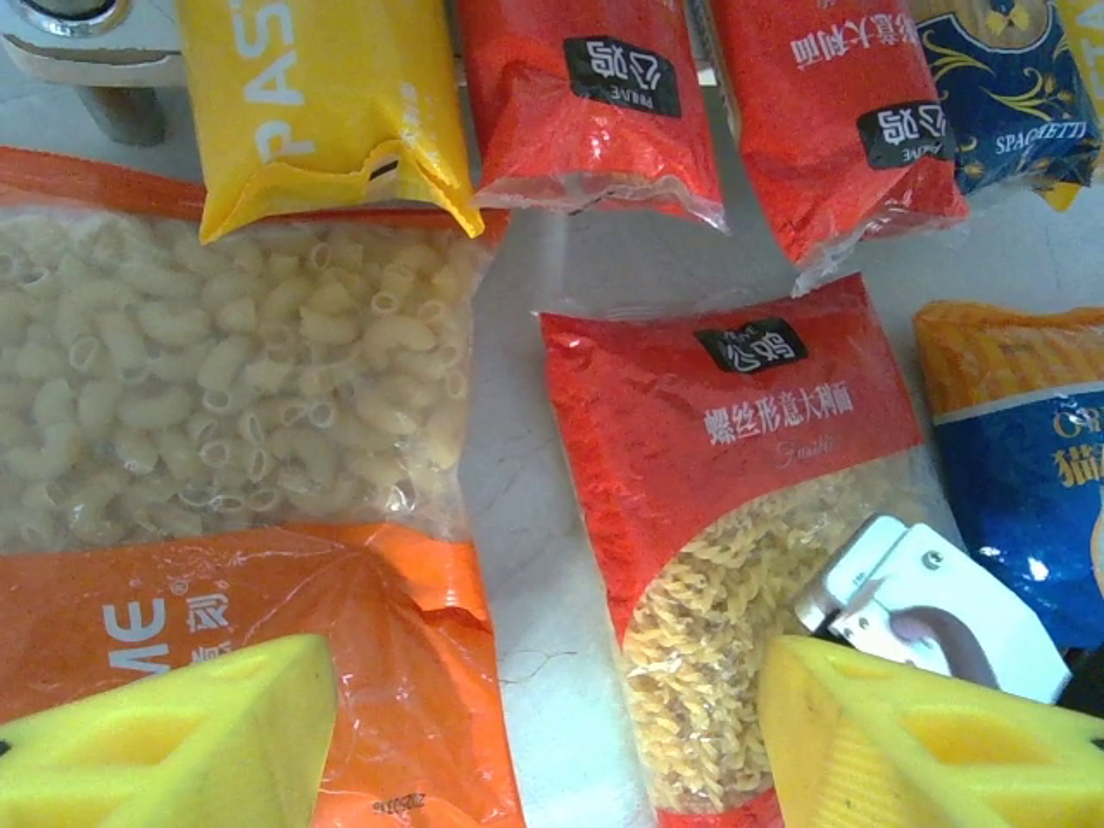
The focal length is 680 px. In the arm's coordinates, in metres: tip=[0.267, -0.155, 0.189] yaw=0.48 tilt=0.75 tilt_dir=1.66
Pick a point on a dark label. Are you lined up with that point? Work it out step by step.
Dark label: pixel (614, 73)
Where the gripper would land if lowered straight down: (403, 614)
Offset right in the picture ≈ 0.041 m
Offset up in the picture ≈ 0.151 m
Picture right, in the arm's axes = (cos(yaw), sin(yaw)) = (cos(0.48), sin(0.48)) = (0.887, 0.462)
Picture up, in the arm's axes = (-sin(yaw), cos(yaw)) = (-0.462, 0.887)
Move = offset right × picture right + offset up × picture up = 0.041 × (0.887, 0.462) + 0.151 × (-0.462, 0.887) = (-0.033, 0.153) m
Goal = tip + move = (0.267, -0.155) + (-0.033, 0.153) = (0.234, -0.002) m
Distance to move = √((-0.033)² + 0.153²) = 0.157 m
Lined up (within 0.02 m)? 0.157 ≥ 0.02, so no
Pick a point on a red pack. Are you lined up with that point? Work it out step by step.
Red pack: pixel (589, 104)
Where the gripper would land if lowered straight down: (403, 614)
Offset right in the picture ≈ 0.034 m
Offset up in the picture ≈ 0.140 m
Picture right, in the arm's axes = (cos(yaw), sin(yaw)) = (cos(0.48), sin(0.48)) = (0.887, 0.462)
Picture up, in the arm's axes = (-sin(yaw), cos(yaw)) = (-0.462, 0.887)
Move = offset right × picture right + offset up × picture up = 0.034 × (0.887, 0.462) + 0.140 × (-0.462, 0.887) = (-0.035, 0.140) m
Goal = tip + move = (0.267, -0.155) + (-0.035, 0.140) = (0.232, -0.015) m
Distance to move = √((-0.035)² + 0.140²) = 0.144 m
Lined up (within 0.02 m)? 0.144 ≥ 0.02, so no
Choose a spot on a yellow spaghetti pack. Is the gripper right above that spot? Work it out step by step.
Yellow spaghetti pack: pixel (1013, 380)
Where the gripper would land if lowered straight down: (403, 614)
Offset right in the picture ≈ 0.268 m
Offset up in the picture ≈ 0.096 m
Picture right, in the arm's axes = (cos(yaw), sin(yaw)) = (cos(0.48), sin(0.48)) = (0.887, 0.462)
Picture up, in the arm's axes = (-sin(yaw), cos(yaw)) = (-0.462, 0.887)
Move = offset right × picture right + offset up × picture up = 0.268 × (0.887, 0.462) + 0.096 × (-0.462, 0.887) = (0.193, 0.209) m
Goal = tip + move = (0.267, -0.155) + (0.193, 0.209) = (0.460, 0.054) m
Distance to move = √(0.193² + 0.209²) = 0.284 m
Lined up (within 0.02 m)? 0.284 ≥ 0.02, so no
